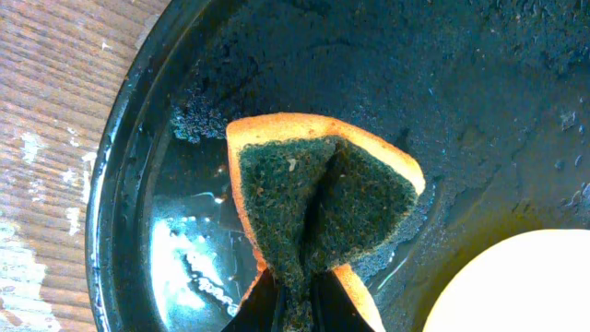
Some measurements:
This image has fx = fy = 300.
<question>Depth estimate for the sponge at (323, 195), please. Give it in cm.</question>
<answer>Approximately 7.9 centimeters.</answer>
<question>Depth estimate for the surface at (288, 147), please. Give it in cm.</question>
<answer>Approximately 7.4 centimeters.</answer>
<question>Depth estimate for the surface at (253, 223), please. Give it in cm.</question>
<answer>Approximately 7.3 centimeters.</answer>
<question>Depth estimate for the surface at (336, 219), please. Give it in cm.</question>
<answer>Approximately 7.8 centimeters.</answer>
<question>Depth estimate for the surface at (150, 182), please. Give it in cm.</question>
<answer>Approximately 12.6 centimeters.</answer>
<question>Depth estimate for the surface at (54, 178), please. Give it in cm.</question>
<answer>Approximately 11.9 centimeters.</answer>
